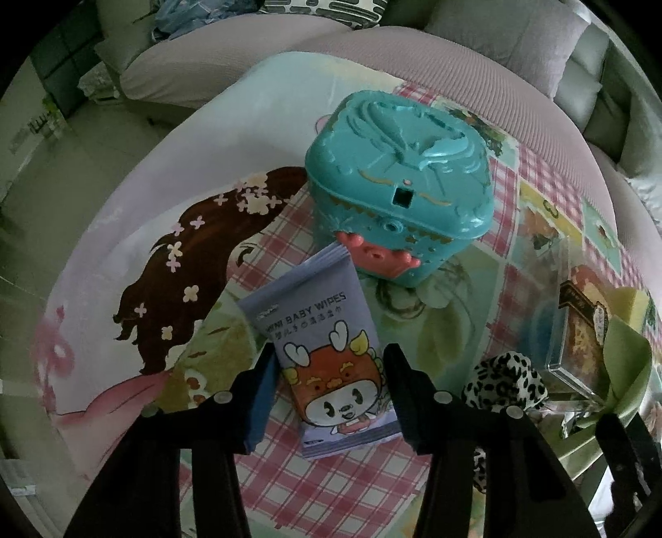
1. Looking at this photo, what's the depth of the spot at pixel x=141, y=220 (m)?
0.160 m.
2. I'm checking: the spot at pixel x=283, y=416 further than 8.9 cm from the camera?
Yep.
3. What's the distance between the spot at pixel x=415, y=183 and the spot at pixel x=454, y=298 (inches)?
4.1 in.
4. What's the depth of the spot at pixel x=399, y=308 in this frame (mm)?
155 mm.
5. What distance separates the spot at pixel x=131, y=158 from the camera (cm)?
77.3 cm.
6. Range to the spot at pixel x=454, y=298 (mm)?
159 mm.
